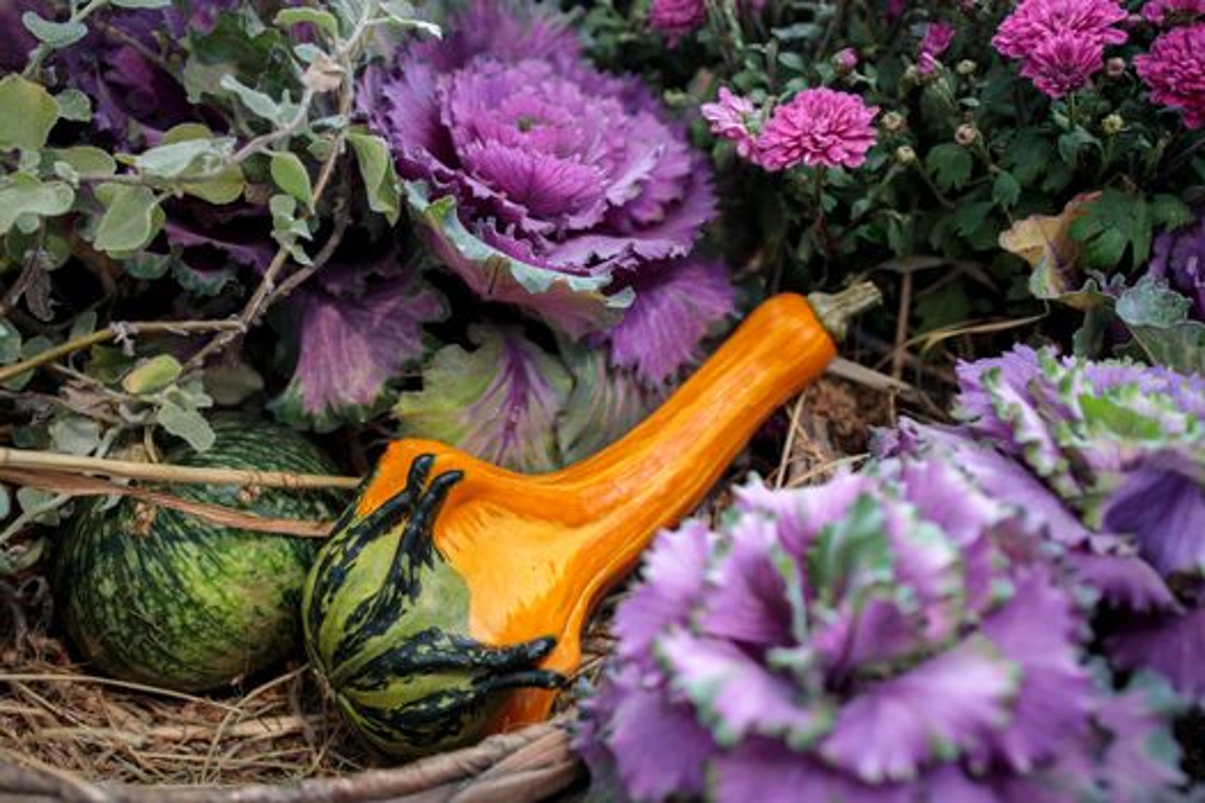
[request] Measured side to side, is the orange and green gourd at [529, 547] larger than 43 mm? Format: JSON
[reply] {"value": true}
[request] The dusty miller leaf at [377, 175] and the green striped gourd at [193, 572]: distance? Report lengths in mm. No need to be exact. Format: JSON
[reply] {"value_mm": 152}
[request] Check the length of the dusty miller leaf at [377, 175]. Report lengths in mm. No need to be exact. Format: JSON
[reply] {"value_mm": 32}
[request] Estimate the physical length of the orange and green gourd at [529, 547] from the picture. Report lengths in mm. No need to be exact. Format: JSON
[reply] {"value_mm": 233}
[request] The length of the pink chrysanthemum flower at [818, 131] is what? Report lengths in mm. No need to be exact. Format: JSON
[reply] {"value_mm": 45}
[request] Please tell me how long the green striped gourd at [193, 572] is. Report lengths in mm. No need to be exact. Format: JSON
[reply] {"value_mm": 111}
